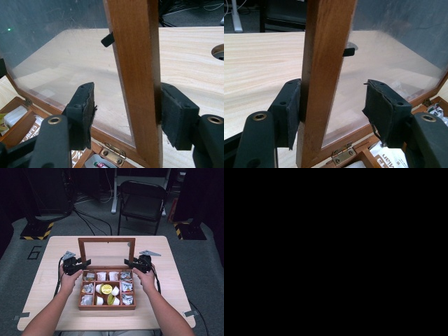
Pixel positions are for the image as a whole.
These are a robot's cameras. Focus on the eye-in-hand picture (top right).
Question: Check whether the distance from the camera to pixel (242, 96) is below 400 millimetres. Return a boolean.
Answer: true

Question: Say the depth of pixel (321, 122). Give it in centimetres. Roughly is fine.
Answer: roughly 9 centimetres

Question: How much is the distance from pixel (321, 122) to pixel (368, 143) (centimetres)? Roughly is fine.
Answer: roughly 9 centimetres

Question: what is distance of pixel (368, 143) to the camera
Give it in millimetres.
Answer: roughly 158 millimetres

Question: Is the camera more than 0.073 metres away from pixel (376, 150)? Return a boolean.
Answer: true

